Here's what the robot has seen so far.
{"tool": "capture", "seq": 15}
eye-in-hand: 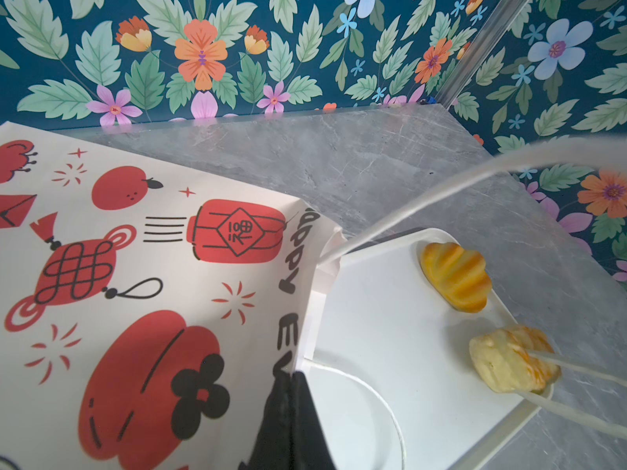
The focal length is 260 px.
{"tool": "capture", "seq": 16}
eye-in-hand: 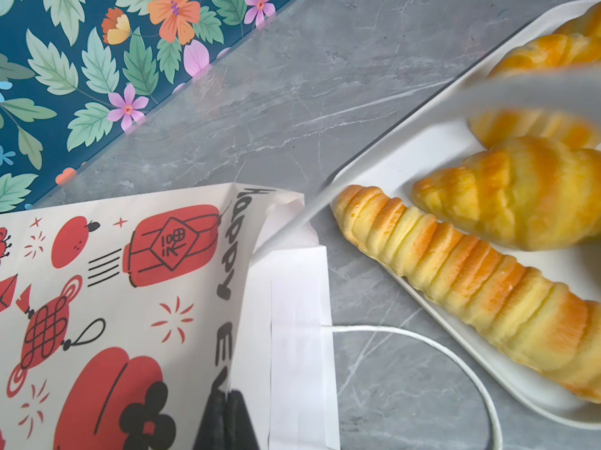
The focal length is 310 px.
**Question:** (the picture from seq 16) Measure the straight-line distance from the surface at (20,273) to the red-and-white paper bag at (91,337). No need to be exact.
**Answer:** 10 centimetres

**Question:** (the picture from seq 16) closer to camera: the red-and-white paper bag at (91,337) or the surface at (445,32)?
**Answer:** the red-and-white paper bag at (91,337)

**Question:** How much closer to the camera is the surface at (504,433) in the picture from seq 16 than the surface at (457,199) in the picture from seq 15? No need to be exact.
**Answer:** 27 centimetres

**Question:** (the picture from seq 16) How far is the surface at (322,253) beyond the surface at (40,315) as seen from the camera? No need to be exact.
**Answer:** 12 centimetres

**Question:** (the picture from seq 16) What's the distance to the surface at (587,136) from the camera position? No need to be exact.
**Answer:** 27 centimetres

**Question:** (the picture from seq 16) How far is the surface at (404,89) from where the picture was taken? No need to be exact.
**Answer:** 36 centimetres

